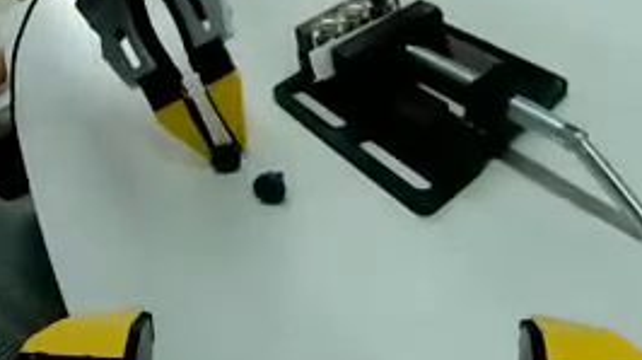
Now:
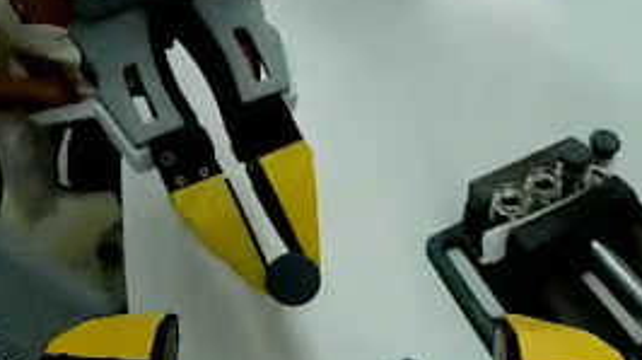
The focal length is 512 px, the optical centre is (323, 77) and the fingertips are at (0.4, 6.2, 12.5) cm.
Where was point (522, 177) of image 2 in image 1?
[336, 11]
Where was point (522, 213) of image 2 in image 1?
[339, 33]
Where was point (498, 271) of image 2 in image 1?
[334, 87]
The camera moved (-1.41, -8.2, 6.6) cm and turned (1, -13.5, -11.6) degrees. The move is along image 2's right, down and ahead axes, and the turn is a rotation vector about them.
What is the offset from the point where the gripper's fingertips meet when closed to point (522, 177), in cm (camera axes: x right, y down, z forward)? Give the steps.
Same point in image 1: (336, 11)
Lens distortion: noticeable, but triangulation still works here
With the camera's turn undone = (336, 11) rotated by (-1, 13.5, 11.6) degrees = (472, 34)
Shift in y = 34 − 177 = -143 px
Pixels from centre = 34 − 77 = -43 px
Depth = (focal length × move down − pixels from centre × move ahead) ÷ shift = (512 × (-8.2) − (-43) × 6.6) ÷ (-143) = (-4198.4 − (-283.8)) ÷ (-143) = -3914.6 ÷ (-143) = 27.4 cm
Right of the camera ≈ 11.4 cm
Down from the camera ≈ 5.7 cm
From the fingertips = (right, down, depth) − fingertips = (11.4, 5.7, 27.4) − (0.4, 6.2, 12.5) = (11.0, -0.5, 14.9) cm
Between the fingers? no
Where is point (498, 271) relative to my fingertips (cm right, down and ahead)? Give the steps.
Same point in image 1: (334, 87)
Lens distortion: too large to triangulate
Depth by eye ≈ 25.5 cm
Right of the camera ≈ 9.6 cm
Down from the camera ≈ 10.6 cm
From the fingertips = (right, down, depth) − fingertips = (9.6, 10.6, 25.5) − (0.4, 6.2, 12.5) = (9.2, 4.4, 13.0) cm
Between the fingers? no
